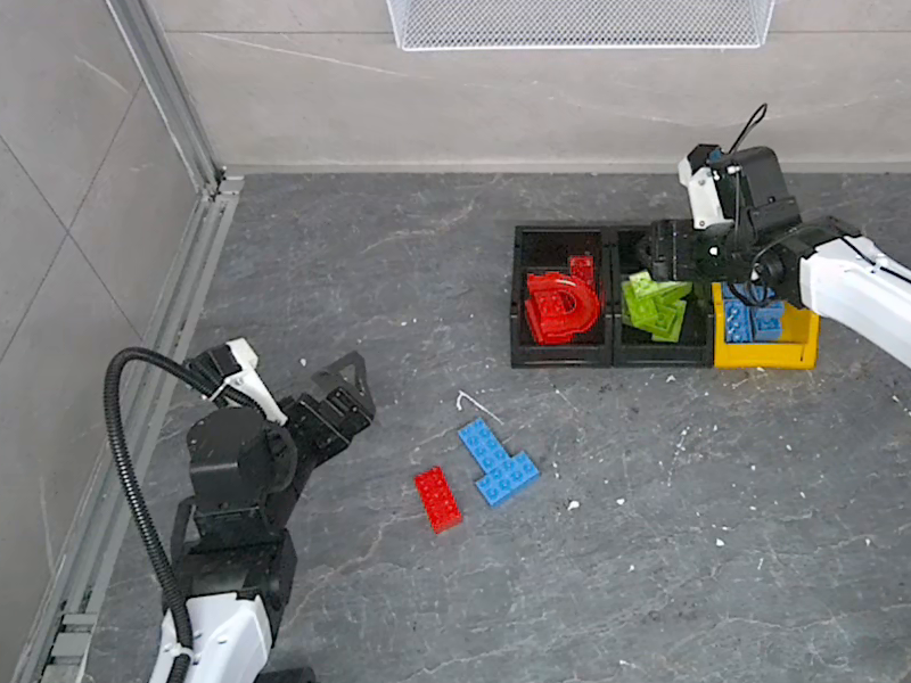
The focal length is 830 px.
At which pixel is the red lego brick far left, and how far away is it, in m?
(440, 502), 0.894 m
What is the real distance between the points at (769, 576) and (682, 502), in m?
0.115
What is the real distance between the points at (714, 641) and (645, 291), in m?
0.391
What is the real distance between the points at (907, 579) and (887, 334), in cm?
38.5
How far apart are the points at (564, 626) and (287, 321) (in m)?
0.512
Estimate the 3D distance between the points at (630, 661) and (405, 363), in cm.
42.7
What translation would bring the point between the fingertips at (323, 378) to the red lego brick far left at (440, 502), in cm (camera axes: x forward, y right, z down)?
4.7, 11.1, 14.2
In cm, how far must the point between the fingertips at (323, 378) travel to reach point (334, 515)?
16.9
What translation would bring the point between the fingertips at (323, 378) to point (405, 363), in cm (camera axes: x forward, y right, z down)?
17.8, 4.9, 1.1
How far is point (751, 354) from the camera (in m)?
0.995
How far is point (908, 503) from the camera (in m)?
0.914
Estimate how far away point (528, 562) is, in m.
0.872
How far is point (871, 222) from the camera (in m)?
1.178
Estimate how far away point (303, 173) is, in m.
1.234
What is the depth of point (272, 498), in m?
0.683
